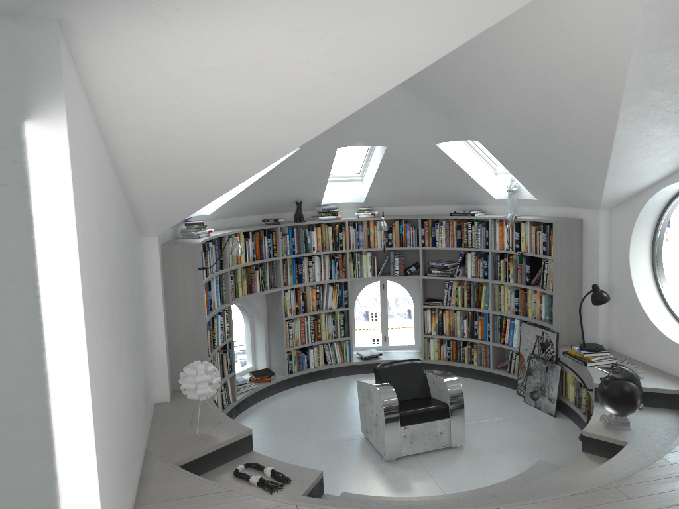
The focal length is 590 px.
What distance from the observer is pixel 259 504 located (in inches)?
138

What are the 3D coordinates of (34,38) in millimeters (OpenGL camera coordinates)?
(-1217, 790, -2343)

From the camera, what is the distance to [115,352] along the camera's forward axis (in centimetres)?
322

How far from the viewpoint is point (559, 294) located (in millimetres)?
6297

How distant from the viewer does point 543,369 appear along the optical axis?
6388 millimetres

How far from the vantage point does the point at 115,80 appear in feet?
9.23

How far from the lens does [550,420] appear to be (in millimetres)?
6112

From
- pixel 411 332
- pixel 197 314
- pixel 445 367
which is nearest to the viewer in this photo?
pixel 197 314

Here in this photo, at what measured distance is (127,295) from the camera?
3863 millimetres

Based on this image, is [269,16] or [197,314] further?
[197,314]

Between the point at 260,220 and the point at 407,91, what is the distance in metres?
2.58

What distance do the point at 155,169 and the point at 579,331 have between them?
15.9 ft

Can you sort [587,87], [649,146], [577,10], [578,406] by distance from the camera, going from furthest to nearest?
[578,406] > [649,146] > [587,87] > [577,10]

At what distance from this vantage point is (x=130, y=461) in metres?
3.54

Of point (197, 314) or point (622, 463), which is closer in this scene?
point (622, 463)

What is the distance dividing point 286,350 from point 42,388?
4869 mm

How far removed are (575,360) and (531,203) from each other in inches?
76.7

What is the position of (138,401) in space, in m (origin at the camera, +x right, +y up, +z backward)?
(-1.40, -1.14, -4.09)

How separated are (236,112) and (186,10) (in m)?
0.87

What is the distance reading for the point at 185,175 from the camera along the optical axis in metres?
3.94

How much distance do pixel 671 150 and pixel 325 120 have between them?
2970mm

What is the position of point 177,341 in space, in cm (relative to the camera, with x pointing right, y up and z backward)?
(-150, -97, -543)

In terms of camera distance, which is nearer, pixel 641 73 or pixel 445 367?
pixel 641 73
